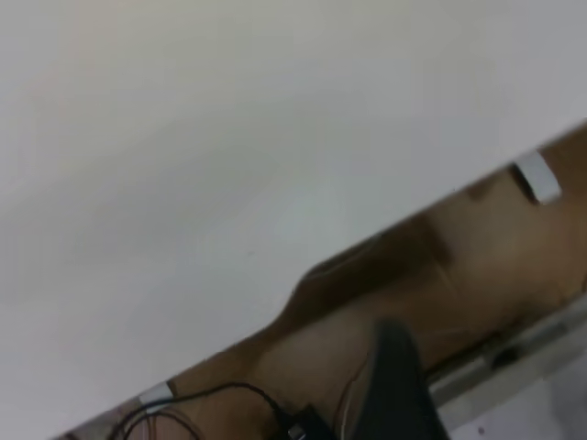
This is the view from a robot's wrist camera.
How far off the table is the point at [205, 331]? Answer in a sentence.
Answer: It's 0.0 cm up.
